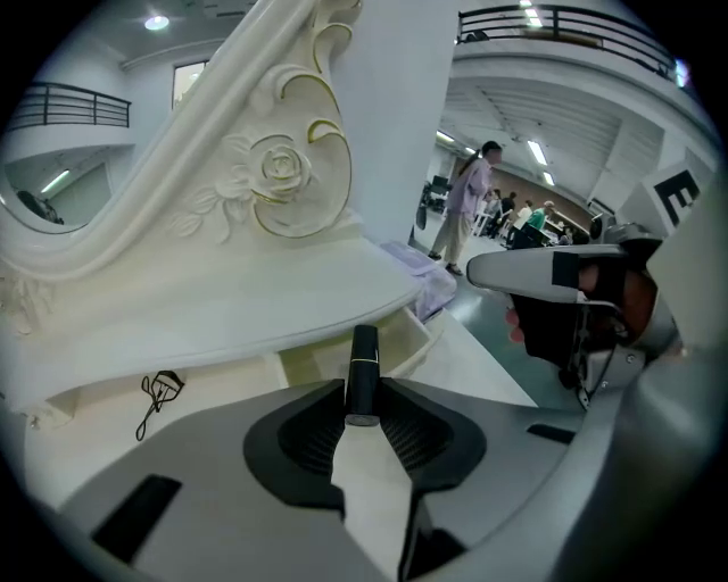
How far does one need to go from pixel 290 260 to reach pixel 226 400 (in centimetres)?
17.6

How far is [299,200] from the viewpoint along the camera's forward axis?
0.175 m

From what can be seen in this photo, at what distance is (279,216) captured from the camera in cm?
17.4

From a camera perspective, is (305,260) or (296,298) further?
(305,260)

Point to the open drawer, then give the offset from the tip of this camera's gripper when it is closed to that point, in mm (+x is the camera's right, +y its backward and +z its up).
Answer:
[404, 338], offset (42, -88, 1)

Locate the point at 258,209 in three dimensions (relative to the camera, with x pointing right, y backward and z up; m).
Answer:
(-0.109, -0.155, 0.089)

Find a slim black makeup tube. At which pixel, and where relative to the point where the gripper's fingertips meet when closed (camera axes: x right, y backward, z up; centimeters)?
[362,355], offset (-0.8, -0.5, 1.1)

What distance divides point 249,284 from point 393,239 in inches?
10.83

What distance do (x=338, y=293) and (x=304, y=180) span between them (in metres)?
0.120

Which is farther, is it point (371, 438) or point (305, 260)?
point (305, 260)

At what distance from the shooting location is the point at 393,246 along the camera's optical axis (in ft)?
0.915

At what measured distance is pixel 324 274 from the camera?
0.590ft

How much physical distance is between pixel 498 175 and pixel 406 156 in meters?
5.052

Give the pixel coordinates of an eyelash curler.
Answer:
(158,393)

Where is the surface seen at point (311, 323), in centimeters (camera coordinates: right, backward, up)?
(-4.0, -13.0, -2.3)

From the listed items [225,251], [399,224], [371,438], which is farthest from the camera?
[399,224]

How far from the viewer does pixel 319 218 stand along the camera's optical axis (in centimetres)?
20.1

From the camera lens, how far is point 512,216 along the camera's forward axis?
3.151m

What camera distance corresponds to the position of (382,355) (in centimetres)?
20.9

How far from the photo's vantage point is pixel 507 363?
1244 mm
